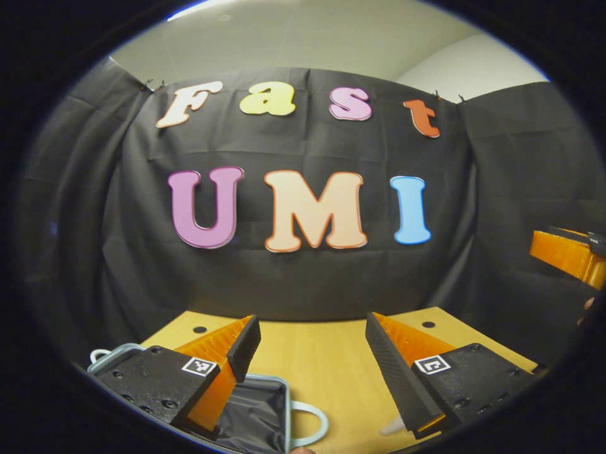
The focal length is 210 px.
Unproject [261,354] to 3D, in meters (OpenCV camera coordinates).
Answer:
(-0.124, 0.407, 0.454)

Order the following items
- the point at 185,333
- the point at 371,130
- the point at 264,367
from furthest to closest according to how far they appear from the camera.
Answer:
the point at 371,130 > the point at 185,333 > the point at 264,367

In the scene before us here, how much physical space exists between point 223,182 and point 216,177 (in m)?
0.033

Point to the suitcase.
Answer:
(253, 410)

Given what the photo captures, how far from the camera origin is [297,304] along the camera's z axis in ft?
2.148

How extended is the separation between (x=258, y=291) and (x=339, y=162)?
56.4 cm

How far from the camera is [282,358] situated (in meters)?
0.441

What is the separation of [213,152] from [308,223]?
1.453 feet

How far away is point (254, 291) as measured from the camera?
641mm

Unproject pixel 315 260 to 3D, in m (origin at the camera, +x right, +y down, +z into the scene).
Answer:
(0.042, 0.125, 0.647)

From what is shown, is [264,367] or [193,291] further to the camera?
[193,291]

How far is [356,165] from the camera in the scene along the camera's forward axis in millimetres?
652

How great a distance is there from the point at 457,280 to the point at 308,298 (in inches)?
25.54

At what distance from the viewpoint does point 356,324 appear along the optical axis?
0.616 metres

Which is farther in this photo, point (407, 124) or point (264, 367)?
point (407, 124)

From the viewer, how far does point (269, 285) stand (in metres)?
0.643

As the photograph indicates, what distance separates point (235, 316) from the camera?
645mm

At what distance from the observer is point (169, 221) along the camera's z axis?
2.030 feet
